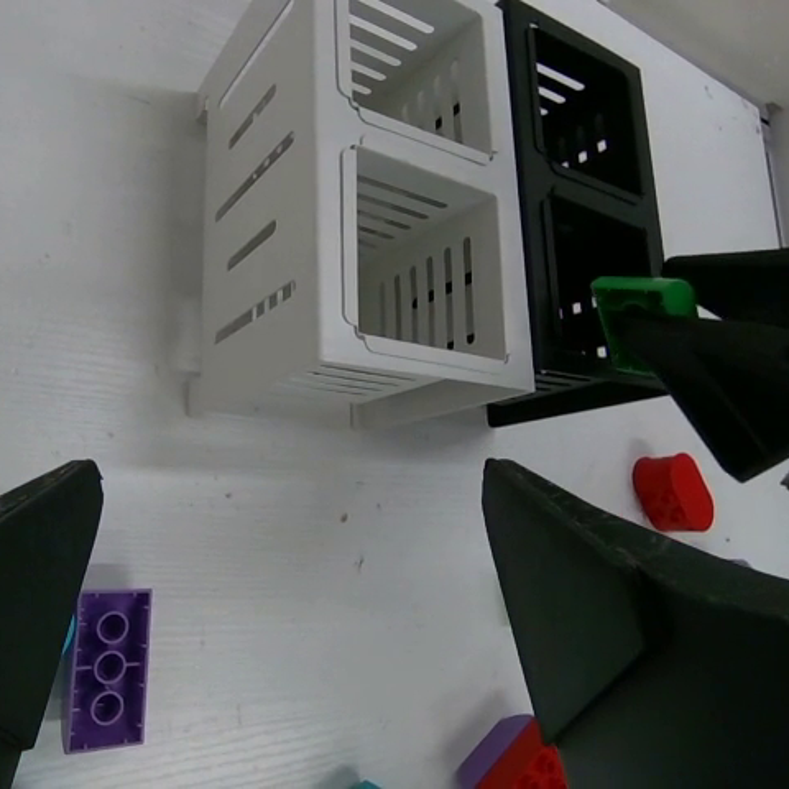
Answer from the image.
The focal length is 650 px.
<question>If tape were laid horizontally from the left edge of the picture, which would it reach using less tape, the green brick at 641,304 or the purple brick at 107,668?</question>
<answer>The purple brick</answer>
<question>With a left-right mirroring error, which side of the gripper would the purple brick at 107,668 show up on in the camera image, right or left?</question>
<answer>Right</answer>
